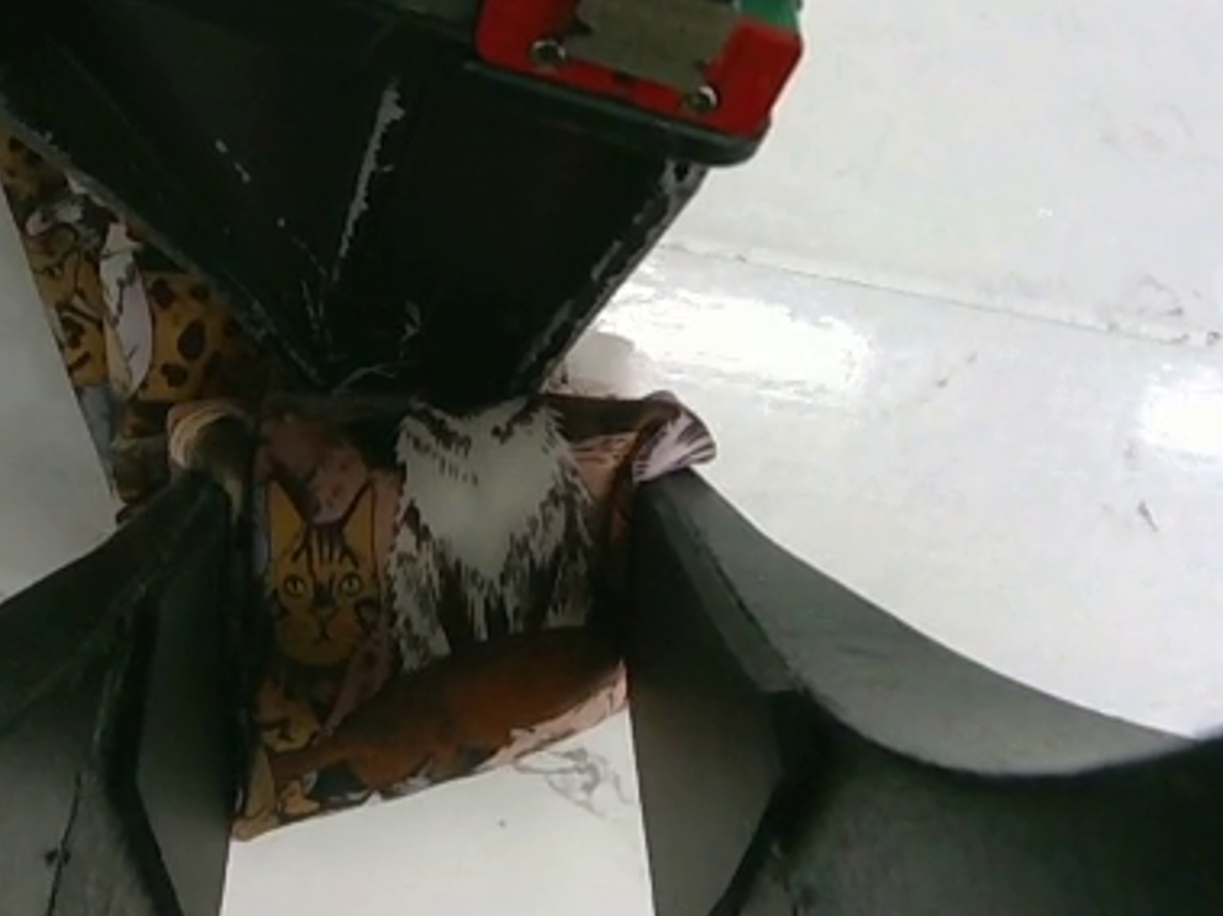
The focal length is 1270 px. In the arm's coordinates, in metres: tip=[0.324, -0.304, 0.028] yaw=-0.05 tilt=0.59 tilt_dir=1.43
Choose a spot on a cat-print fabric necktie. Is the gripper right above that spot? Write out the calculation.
Cat-print fabric necktie: pixel (437, 572)
Going straight down, the gripper lands at: (436, 464)
Offset right in the picture ≈ -0.001 m
Offset up in the picture ≈ 0.002 m
Picture right, in the arm's axes = (cos(yaw), sin(yaw)) = (cos(-0.05), sin(-0.05)) = (0.999, -0.050)
Picture up, in the arm's axes = (-sin(yaw), cos(yaw)) = (0.050, 0.999)
Move = offset right × picture right + offset up × picture up = -0.001 × (0.999, -0.050) + 0.002 × (0.050, 0.999) = (-0.001, 0.002) m
Target = tip + move = (0.324, -0.304) + (-0.001, 0.002) = (0.323, -0.302) m
Length of the move = √((-0.001)² + 0.002²) = 0.002 m
Lined up (within 0.02 m)? 0.002 < 0.02, so yes
